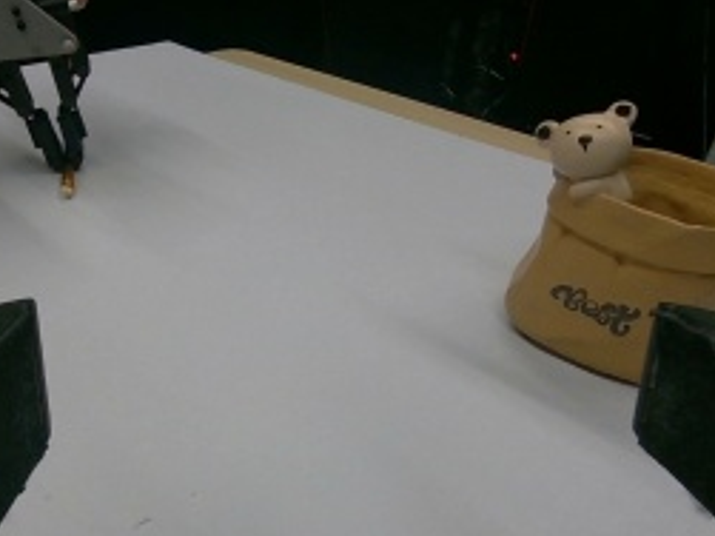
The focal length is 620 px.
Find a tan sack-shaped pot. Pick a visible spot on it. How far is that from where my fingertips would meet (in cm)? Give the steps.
Where the fingertips would meet: pixel (335, 320), depth ≈ 11.2 cm
Tan sack-shaped pot: pixel (625, 255), depth ≈ 22.9 cm
Forward = object depth − fingertip depth = 22.9 − 11.2 = 11.7 cm
Right of the fingertips ≈ 11.7 cm
Down from the fingertips ≈ -1.7 cm
Total distance = √(forward² + right² + down²) = √(11.7² + 11.7² + (-1.7)²) = 16.6 cm
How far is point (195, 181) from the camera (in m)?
0.41
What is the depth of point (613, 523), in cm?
20.1
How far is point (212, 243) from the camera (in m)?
0.34
